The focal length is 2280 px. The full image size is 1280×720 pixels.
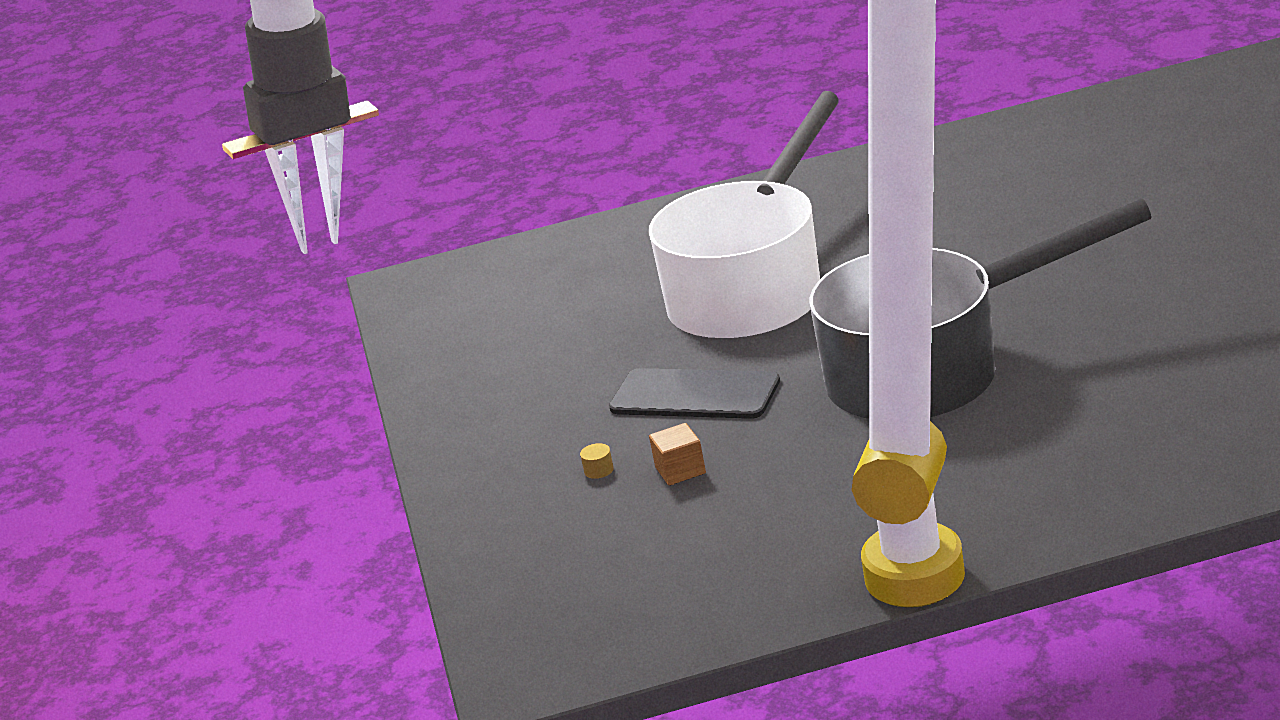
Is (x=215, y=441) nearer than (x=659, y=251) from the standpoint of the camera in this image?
No

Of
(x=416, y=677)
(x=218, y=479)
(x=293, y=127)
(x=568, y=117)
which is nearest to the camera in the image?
(x=293, y=127)

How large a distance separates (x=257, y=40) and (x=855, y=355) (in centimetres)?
64.3

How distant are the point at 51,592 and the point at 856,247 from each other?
1.713 meters

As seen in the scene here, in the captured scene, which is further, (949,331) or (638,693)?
(949,331)

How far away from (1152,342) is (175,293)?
2696 millimetres

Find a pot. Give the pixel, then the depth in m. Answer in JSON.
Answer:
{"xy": [735, 227], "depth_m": 2.452}

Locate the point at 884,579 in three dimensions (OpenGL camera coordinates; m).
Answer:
(0.202, -0.181, -1.880)

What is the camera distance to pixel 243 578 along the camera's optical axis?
3552 millimetres

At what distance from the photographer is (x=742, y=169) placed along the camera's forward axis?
452.5 centimetres

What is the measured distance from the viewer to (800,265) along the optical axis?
2325 mm

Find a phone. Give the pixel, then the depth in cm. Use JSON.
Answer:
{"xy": [695, 393], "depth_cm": 223.5}

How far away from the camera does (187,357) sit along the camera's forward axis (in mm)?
4237

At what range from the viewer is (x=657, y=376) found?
2.276 meters

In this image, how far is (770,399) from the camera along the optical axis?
87.09 inches

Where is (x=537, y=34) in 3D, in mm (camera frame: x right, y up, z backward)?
(-241, 766, -5361)

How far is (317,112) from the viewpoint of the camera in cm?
185.4

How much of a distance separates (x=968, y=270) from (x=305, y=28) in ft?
2.373

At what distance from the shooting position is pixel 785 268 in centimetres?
231.1
